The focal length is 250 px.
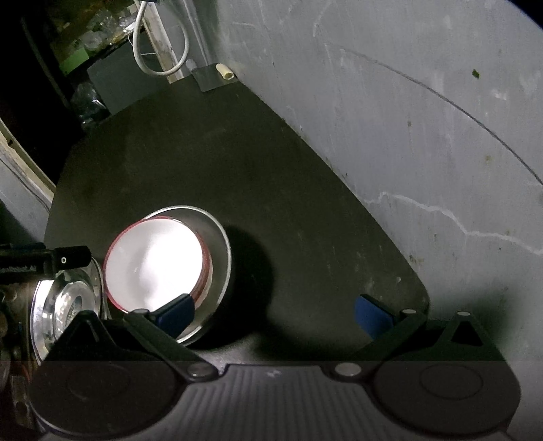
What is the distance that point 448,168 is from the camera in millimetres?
112

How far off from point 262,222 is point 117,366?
0.655 feet

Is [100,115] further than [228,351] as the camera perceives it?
Yes

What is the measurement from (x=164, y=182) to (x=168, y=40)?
0.647 m

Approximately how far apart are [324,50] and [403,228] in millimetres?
158

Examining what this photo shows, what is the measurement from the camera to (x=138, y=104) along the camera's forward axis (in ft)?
1.605

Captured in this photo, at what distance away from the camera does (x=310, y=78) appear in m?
0.205

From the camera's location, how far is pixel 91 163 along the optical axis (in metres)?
0.392

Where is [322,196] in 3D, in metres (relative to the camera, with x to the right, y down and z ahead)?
(0.047, -0.036, 0.245)

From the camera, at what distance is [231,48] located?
0.366m

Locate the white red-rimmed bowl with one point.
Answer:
[156,261]

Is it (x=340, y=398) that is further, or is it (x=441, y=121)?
(x=441, y=121)

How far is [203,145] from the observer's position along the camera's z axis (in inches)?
12.93

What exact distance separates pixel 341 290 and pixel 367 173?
0.335 feet

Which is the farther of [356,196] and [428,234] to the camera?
[356,196]

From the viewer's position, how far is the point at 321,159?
27.1cm

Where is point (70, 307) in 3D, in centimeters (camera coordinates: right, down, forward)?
(-24.3, 8.9, 21.6)

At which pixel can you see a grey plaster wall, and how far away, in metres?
(407,118), 0.125 metres

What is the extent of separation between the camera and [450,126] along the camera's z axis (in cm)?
9.6

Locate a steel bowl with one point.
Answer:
(219, 257)
